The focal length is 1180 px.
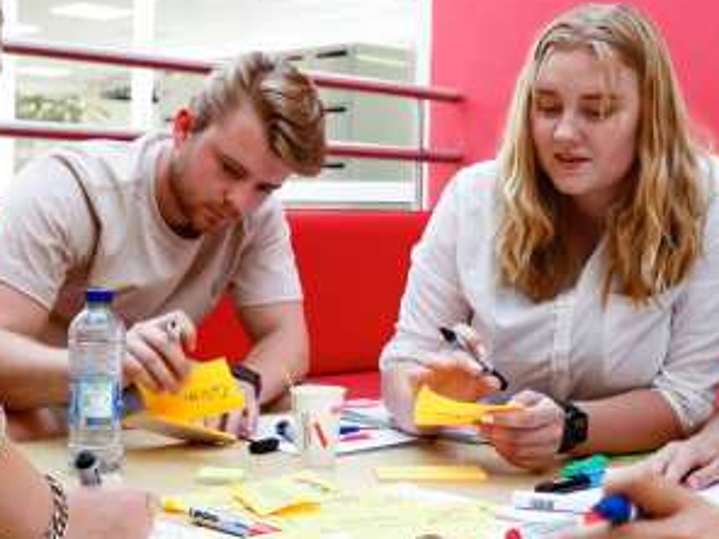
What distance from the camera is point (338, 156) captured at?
3.38 metres

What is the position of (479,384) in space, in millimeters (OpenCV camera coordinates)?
(175, 168, 1712)

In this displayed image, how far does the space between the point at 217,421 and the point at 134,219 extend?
0.47 m

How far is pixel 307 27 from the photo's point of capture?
12.9m

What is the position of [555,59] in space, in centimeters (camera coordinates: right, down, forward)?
(31, -34, 186)

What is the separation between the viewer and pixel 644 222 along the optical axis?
1.78 metres

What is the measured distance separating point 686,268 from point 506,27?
193 cm

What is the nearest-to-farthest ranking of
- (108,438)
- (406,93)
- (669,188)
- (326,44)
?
(108,438), (669,188), (406,93), (326,44)

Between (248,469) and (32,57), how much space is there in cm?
162

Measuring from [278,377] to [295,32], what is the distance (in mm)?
11380

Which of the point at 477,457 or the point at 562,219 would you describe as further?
the point at 562,219

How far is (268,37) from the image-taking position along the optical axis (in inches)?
514

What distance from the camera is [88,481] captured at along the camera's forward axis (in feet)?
4.49

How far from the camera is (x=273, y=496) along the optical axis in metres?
1.30

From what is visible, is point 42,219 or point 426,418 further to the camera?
point 42,219

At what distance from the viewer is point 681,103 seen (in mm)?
1899

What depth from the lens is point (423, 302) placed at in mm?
1939

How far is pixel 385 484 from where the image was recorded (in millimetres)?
1419

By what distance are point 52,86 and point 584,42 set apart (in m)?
12.5

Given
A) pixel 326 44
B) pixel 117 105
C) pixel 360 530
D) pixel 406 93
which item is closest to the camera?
pixel 360 530

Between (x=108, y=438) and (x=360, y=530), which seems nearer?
(x=360, y=530)

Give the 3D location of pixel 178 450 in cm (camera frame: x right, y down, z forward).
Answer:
(-24, 24, 161)

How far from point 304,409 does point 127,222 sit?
600 millimetres
